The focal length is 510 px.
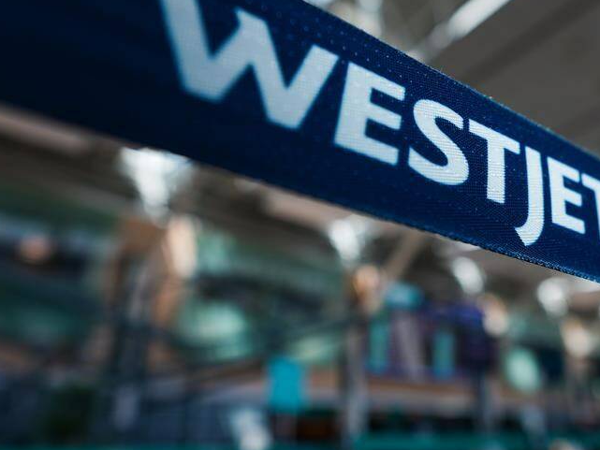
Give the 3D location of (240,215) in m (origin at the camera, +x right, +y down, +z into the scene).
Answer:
(-1.34, -0.19, 12.66)

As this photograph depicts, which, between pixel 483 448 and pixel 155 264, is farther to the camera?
pixel 155 264

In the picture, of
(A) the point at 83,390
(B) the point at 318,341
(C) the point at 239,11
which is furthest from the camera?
(A) the point at 83,390

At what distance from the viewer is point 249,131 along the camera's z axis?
915 millimetres

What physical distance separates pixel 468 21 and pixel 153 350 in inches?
336

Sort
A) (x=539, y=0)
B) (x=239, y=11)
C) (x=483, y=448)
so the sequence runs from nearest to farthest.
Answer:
(x=239, y=11) < (x=483, y=448) < (x=539, y=0)

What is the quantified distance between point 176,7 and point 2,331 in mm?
11704

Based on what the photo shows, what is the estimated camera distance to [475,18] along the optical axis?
6.55 meters

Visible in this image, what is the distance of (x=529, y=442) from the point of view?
14.8 feet

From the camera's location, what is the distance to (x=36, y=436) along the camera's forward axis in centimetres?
797

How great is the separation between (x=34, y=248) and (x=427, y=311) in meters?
9.70

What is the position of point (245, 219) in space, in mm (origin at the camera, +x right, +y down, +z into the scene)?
(-1215, -103, 12753)

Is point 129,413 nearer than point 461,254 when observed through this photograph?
Yes

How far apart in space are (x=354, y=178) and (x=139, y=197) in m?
11.2

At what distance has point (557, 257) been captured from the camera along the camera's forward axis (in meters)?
1.17

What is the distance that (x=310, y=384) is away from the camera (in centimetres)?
1127

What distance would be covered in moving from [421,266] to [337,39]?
14.0 meters

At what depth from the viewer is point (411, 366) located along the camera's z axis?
1147 centimetres

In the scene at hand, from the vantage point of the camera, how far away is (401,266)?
41.6ft

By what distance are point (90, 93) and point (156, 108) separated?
9 cm

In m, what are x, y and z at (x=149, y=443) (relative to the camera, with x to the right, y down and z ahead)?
(-2.19, 3.30, 7.88)

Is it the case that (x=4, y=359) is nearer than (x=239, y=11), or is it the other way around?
(x=239, y=11)

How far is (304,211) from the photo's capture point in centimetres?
1124
